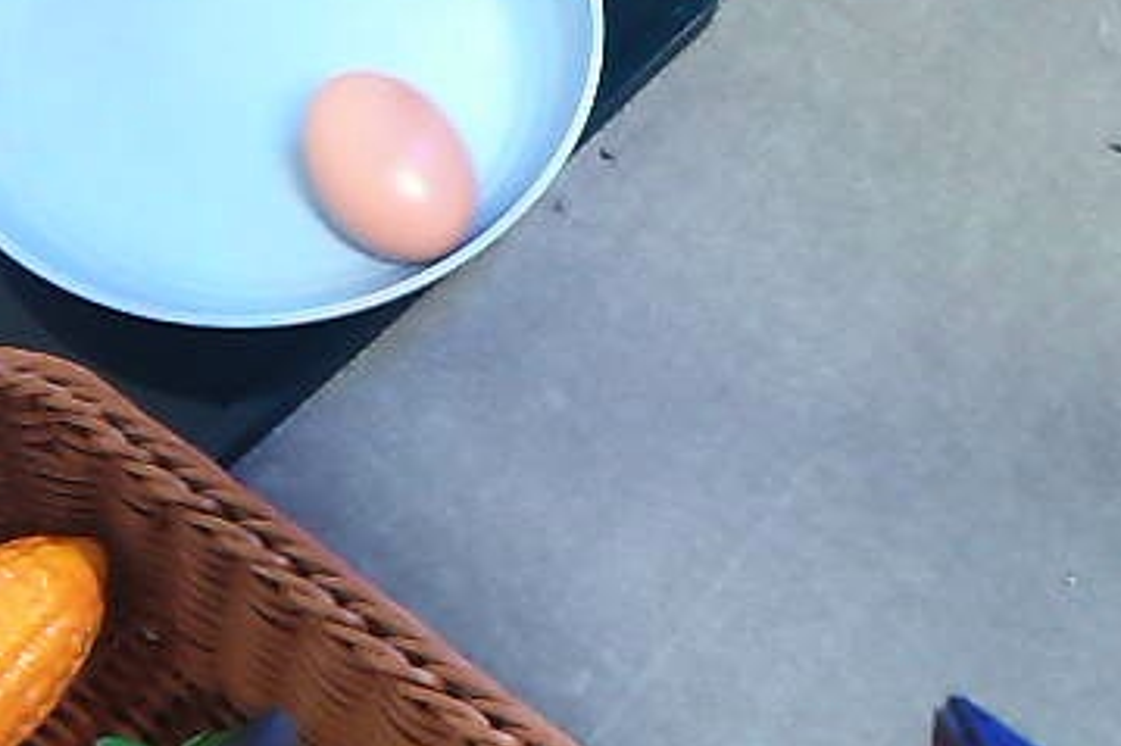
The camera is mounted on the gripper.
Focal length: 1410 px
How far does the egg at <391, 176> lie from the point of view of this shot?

I'd estimate 405 mm.

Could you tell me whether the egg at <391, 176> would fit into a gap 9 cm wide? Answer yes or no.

Yes

